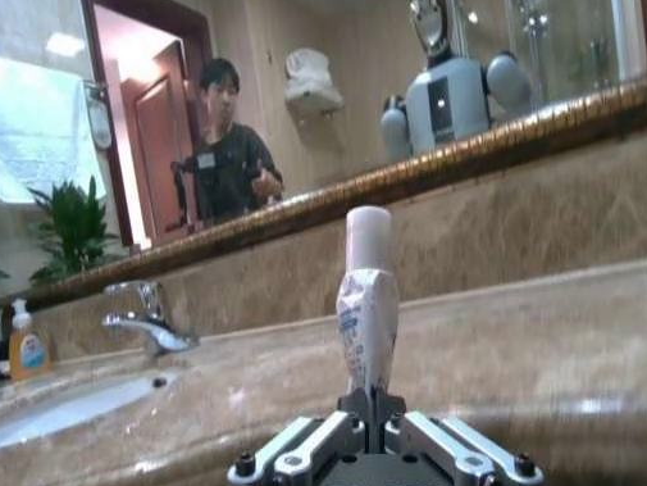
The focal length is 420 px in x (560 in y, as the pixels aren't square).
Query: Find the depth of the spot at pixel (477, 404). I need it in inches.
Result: 9.5 in
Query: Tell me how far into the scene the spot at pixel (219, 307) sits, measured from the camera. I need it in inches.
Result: 35.9 in
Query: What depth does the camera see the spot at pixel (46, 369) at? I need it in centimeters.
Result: 119.9 cm
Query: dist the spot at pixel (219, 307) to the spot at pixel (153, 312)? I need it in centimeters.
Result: 13.2 cm
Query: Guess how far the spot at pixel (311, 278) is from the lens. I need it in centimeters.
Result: 78.9 cm
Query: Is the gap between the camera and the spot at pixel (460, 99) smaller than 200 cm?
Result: Yes
